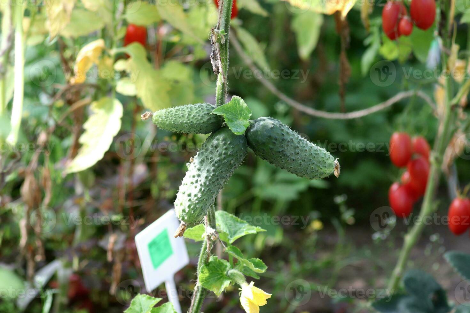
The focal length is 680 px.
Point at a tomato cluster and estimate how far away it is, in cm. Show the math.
Pixel: (411, 173)
Opposite edges: (404, 217), (409, 135)
Span in pixels = sqrt((409 - 404)^2 + (217 - 135)^2) = 82 px
Physical span ≈ 10.7 cm
Distance = focal length * physical span / span in pixels = 680 * 10.7 / 82 = 88.7 cm
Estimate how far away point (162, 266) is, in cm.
68.5
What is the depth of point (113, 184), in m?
0.908
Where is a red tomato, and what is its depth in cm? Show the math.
Pixel: (419, 174)
Opposite edges: (419, 157), (419, 195)
Span in pixels = 195 - 157 = 38 px
Physical span ≈ 4.9 cm
Distance = focal length * physical span / span in pixels = 680 * 4.9 / 38 = 87.7 cm
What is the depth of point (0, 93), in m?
0.760
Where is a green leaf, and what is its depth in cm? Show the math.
Pixel: (97, 133)
Opposite edges: (76, 171), (115, 99)
Span in pixels = sqrt((115 - 76)^2 + (171 - 99)^2) = 82 px
Physical span ≈ 8.7 cm
Distance = focal length * physical span / span in pixels = 680 * 8.7 / 82 = 72.1 cm
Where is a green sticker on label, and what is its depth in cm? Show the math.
Pixel: (160, 248)
Opposite edges: (154, 269), (165, 228)
Span in pixels = sqrt((165 - 154)^2 + (269 - 228)^2) = 42 px
Physical span ≈ 4.2 cm
Distance = focal length * physical span / span in pixels = 680 * 4.2 / 42 = 68.0 cm
